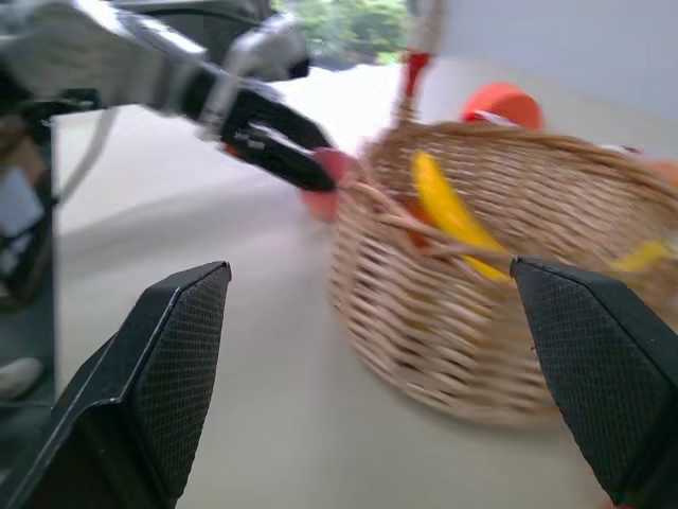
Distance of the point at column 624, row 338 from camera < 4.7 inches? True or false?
True.
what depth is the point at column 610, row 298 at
Approximately 7.2 centimeters.
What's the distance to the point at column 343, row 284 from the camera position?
Approximately 24.4 centimeters.
